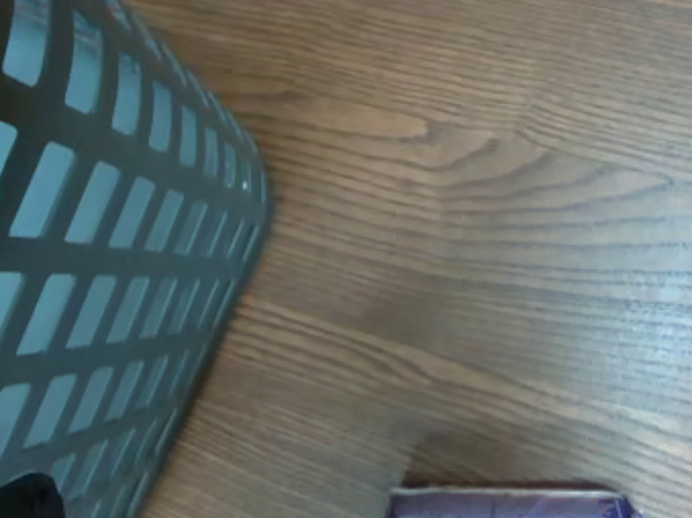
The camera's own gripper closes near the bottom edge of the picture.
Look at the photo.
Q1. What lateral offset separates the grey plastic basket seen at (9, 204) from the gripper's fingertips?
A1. left: 96 millimetres

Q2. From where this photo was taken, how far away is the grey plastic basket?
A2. roughly 163 millimetres

